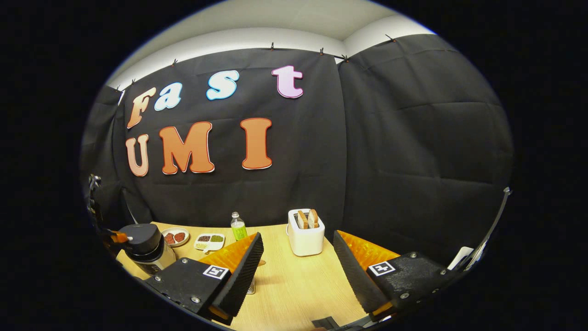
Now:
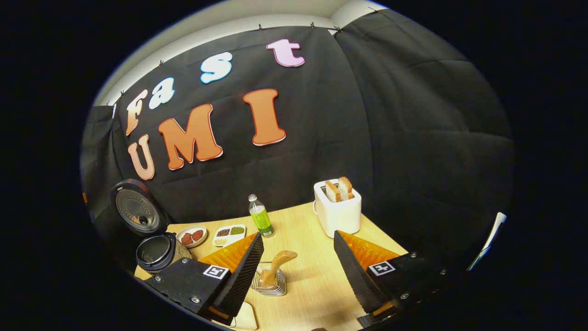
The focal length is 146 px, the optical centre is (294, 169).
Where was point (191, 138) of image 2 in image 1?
[188, 150]
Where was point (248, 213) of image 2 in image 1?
[228, 226]
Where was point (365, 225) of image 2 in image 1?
[328, 249]
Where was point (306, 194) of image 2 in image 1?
[281, 217]
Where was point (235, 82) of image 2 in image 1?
[236, 106]
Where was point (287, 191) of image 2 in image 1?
[265, 211]
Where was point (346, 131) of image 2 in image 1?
[326, 165]
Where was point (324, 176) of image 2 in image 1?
[300, 204]
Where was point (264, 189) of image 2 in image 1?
[245, 207]
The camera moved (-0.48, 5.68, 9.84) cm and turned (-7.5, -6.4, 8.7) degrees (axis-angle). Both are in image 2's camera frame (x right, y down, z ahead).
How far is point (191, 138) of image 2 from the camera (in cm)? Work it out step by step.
Same point in image 1: (188, 150)
Lens distortion: too large to triangulate
Depth: about 58.4 cm
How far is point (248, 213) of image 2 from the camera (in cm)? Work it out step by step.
Same point in image 1: (228, 226)
Lens distortion: too large to triangulate
Depth: about 76.0 cm
